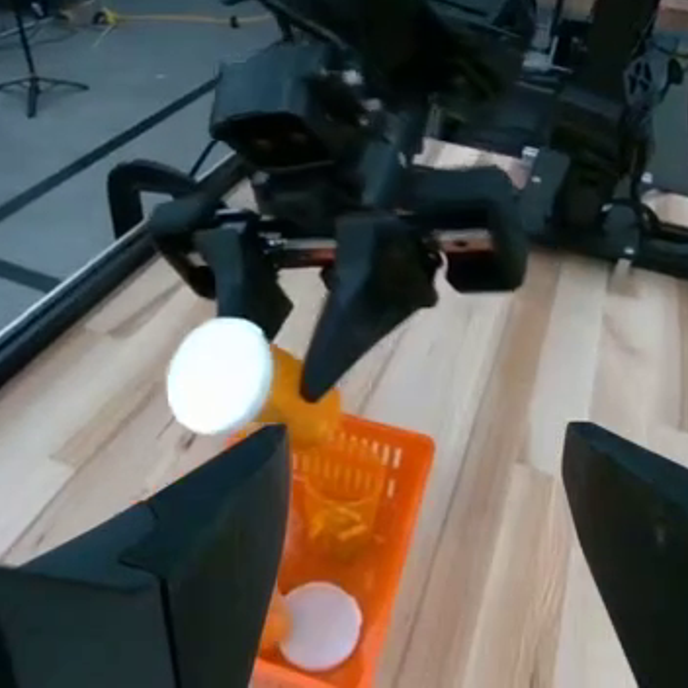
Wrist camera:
Operator: Should a rope on the bottle at (235, 376) be pulled rightwards to centre it in the frame?
Robot: yes
Operator: Reading the image from its top edge downward, does the round white cap at (325, 616) come before the bottle at (235, 376)?
Robot: no
Operator: If the bottle at (235, 376) swapped spots with whatever lies at the centre of the frame, would the centre item head left or right?
Robot: left
